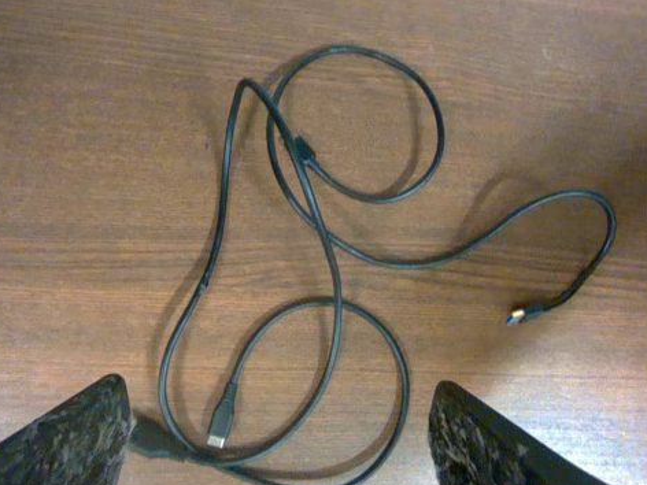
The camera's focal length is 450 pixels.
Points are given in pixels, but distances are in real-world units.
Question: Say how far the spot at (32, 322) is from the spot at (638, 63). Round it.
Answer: About 23 inches

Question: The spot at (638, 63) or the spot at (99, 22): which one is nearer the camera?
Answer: The spot at (99, 22)

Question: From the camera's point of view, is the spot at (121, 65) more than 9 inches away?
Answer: Yes

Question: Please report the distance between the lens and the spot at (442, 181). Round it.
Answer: About 15 inches

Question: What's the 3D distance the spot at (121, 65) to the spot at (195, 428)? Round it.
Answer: About 12 inches

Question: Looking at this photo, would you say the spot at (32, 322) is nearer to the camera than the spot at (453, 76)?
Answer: Yes

